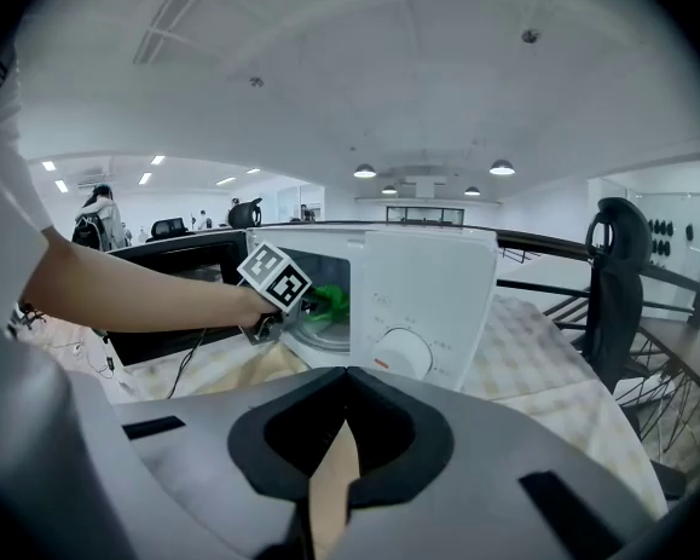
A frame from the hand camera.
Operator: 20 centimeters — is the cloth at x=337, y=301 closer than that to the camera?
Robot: no
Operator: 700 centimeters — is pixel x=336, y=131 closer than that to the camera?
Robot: yes
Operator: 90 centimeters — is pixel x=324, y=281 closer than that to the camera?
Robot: yes
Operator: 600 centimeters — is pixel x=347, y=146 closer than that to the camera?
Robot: yes
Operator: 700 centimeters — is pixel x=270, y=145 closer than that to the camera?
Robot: yes
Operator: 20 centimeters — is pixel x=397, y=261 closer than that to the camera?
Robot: yes
